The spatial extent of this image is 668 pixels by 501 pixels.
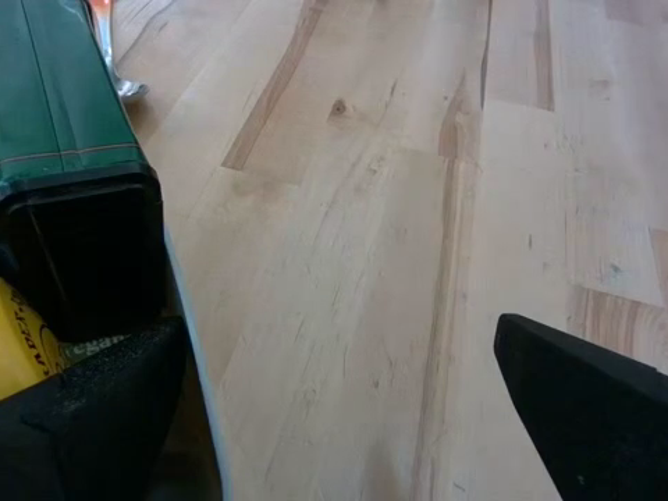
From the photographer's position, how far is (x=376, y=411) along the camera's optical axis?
0.573ft

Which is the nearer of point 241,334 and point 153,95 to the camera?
point 241,334

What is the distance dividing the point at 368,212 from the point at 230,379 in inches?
4.20

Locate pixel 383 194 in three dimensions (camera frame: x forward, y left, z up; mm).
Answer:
(239, -25, 29)

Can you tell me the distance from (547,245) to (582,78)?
0.511ft

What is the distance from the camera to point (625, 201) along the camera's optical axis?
0.830 feet

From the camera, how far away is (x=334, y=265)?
21.0 cm

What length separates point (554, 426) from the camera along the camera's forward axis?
89mm

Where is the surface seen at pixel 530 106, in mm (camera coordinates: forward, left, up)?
(294, -124, 91)

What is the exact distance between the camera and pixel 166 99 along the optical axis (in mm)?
258

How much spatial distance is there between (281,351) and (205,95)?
0.165 m

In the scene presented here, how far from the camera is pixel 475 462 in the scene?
16.9 cm

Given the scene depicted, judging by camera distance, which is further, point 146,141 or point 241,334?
point 146,141

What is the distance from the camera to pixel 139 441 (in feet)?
0.265

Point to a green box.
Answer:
[61,96]

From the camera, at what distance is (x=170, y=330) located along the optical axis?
9.4 cm

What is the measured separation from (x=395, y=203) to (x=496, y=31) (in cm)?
19.5

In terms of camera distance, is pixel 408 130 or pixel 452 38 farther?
pixel 452 38
